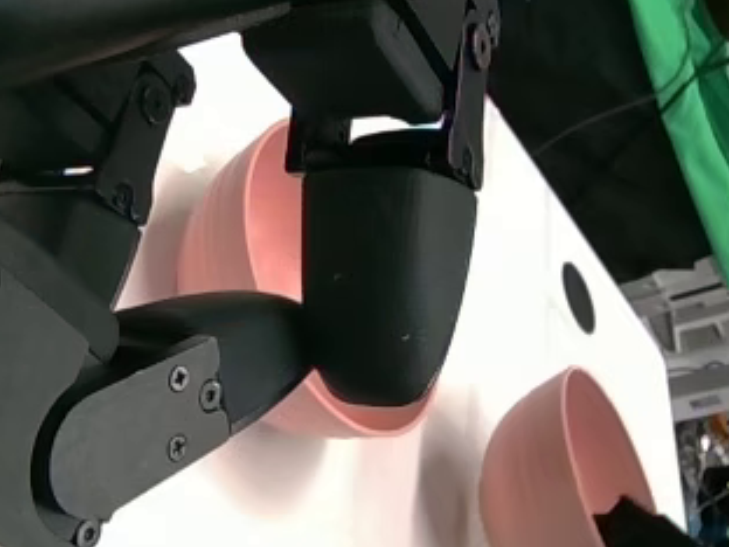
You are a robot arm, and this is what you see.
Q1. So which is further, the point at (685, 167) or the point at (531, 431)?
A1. It's the point at (685, 167).

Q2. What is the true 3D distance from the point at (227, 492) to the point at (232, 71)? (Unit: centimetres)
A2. roughly 18.7 centimetres

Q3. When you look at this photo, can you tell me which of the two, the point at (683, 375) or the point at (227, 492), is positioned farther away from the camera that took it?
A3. The point at (683, 375), it's more distant.

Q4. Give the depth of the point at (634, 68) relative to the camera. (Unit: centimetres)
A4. I'd estimate 95.1 centimetres.

